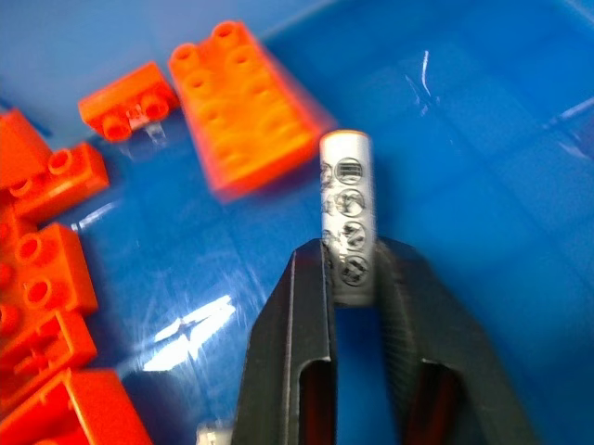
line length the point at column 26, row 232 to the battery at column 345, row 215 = 121 mm.
